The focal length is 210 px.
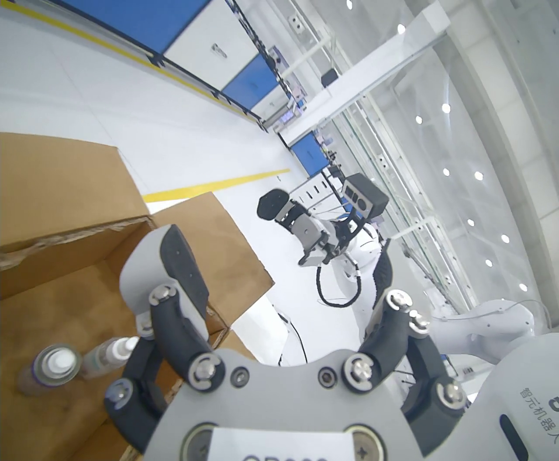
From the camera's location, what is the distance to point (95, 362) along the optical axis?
24.9 cm

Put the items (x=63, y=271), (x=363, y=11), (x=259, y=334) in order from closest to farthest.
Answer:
1. (x=63, y=271)
2. (x=259, y=334)
3. (x=363, y=11)

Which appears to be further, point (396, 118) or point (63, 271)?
point (396, 118)

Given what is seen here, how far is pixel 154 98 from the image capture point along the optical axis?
1.878 meters

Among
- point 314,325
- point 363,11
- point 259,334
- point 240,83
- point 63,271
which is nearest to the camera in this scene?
point 63,271

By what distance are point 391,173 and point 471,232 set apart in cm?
270.3

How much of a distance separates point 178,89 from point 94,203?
2835mm

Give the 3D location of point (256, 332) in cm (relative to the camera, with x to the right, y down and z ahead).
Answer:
(-8.0, 31.2, 63.4)

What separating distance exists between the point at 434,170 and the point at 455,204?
108.7 cm

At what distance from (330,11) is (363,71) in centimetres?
215.2

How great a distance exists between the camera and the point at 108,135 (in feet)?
4.113

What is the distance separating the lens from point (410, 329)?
76mm

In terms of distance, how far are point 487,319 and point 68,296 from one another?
79.5 centimetres

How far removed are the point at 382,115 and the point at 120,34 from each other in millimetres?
5715

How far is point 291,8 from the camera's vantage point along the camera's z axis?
4572 mm

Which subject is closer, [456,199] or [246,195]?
[246,195]

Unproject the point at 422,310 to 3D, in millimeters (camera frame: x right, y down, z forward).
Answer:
(55, 31, 80)

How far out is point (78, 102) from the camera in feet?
3.833

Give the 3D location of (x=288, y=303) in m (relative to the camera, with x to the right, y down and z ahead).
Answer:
(0.057, 0.739, 2.124)

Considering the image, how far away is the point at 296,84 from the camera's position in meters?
5.412

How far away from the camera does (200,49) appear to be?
238.3 cm

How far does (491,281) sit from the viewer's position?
5033mm

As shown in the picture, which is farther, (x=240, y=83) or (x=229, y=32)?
(x=240, y=83)
